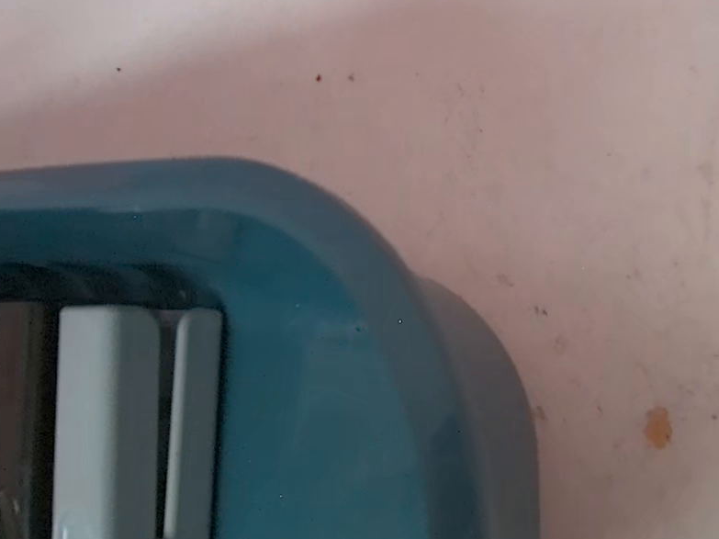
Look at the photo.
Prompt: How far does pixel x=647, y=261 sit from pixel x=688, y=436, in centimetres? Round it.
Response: My estimate is 4cm.

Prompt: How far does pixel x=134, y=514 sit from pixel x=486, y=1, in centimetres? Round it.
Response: My estimate is 15cm.

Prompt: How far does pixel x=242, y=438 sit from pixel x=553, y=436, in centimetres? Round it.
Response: My estimate is 9cm.

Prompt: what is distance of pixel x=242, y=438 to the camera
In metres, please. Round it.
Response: Somewhere near 0.19m.

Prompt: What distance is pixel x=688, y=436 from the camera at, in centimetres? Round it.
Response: Roughly 12cm from the viewpoint.

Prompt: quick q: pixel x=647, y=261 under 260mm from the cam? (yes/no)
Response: Yes.

